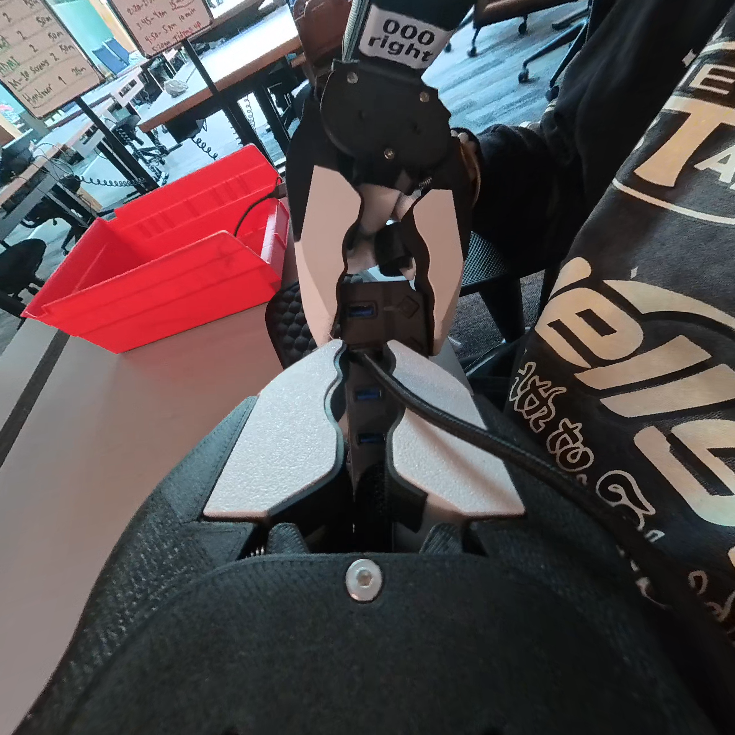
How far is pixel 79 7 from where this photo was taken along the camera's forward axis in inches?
161.81

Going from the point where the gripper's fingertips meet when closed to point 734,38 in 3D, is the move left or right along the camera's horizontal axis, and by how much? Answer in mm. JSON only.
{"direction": "right", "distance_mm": 178}

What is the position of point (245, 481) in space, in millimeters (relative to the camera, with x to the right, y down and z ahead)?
(-27, 26, 69)

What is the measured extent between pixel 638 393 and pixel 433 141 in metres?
0.192

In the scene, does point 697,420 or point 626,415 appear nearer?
point 697,420

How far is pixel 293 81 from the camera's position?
7.721ft

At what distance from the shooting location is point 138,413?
14.24 inches

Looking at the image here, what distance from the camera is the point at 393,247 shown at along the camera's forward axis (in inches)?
7.69

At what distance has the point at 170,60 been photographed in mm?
4598

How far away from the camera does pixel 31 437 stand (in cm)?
40.8

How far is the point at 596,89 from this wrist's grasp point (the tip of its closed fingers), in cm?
26.7

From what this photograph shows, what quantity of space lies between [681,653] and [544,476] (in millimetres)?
179

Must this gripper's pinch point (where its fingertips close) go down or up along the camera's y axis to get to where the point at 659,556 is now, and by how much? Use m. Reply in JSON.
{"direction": "down", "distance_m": 0.045}

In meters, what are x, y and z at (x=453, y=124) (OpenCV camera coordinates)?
(0.558, -1.569, 1.992)

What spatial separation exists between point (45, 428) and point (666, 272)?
2.147 feet

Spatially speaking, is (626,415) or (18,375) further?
(18,375)

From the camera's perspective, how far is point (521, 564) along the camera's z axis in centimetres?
5.5

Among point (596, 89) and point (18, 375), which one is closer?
point (596, 89)

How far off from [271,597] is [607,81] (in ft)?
1.122

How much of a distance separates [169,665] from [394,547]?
0.149 metres

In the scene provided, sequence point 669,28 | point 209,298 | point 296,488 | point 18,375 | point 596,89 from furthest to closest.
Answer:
point 18,375 → point 209,298 → point 596,89 → point 669,28 → point 296,488

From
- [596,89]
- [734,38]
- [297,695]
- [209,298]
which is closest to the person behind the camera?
[297,695]

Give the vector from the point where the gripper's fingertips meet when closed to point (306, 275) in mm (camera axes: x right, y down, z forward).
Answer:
(-31, -37, 14)

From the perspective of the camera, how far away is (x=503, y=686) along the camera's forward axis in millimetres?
39

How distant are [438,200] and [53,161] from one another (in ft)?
10.623

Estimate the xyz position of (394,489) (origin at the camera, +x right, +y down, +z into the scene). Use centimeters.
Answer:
(0.6, 2.8, 7.2)

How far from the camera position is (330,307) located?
0.516ft
